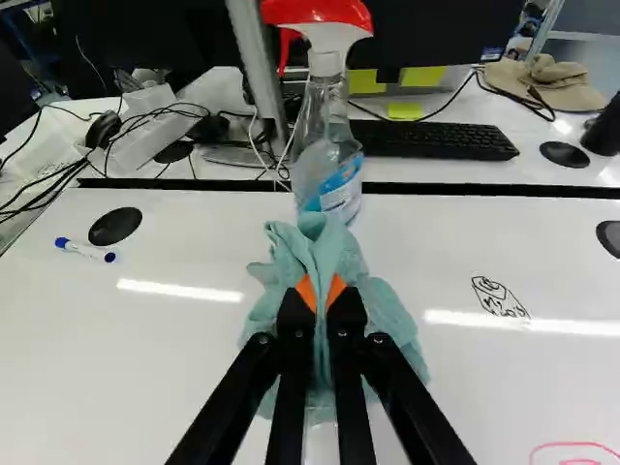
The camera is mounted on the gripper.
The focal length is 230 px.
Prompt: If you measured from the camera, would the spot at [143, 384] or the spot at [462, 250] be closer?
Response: spot at [143, 384]

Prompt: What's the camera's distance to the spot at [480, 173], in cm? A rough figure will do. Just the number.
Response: 43

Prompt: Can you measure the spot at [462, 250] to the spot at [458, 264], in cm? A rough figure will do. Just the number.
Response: 3

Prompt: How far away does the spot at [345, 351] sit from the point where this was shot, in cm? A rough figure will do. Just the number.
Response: 12

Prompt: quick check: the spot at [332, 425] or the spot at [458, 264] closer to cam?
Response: spot at [332, 425]

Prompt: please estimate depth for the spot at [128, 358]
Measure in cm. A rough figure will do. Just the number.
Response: 27

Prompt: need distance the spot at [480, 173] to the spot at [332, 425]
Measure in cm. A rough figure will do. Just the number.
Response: 47

